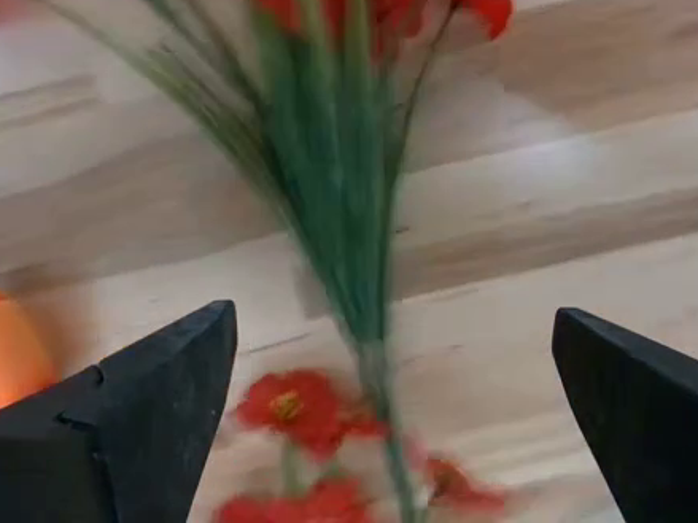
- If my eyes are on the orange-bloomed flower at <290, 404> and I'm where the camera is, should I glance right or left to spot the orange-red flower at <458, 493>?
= right
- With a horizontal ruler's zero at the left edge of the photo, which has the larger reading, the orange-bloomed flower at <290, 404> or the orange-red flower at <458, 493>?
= the orange-red flower
